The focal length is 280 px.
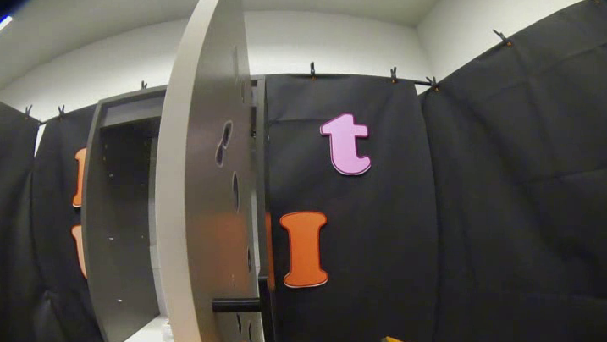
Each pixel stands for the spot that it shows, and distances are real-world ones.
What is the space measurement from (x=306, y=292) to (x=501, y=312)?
706 mm

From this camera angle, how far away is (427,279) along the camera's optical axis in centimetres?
92.3

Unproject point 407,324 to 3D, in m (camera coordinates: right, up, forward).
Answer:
(0.414, -0.674, 0.872)

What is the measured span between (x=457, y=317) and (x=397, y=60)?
1390mm

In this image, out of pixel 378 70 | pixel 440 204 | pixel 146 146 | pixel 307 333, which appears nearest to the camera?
pixel 146 146

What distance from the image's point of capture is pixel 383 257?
955mm

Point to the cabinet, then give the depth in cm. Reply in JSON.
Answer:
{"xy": [116, 252], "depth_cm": 49.8}

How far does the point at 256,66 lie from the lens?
1.188 metres

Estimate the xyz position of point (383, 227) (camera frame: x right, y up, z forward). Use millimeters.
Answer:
(298, -234, 986)

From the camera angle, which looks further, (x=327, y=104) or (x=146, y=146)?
(x=327, y=104)

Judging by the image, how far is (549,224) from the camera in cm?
53.3

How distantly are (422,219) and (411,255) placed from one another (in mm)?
167

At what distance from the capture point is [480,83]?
0.837 metres

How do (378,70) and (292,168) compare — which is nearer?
(292,168)

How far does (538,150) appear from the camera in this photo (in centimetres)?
59.6

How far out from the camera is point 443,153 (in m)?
1.045

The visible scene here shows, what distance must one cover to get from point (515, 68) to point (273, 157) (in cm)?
96.0

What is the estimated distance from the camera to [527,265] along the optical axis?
0.571 metres
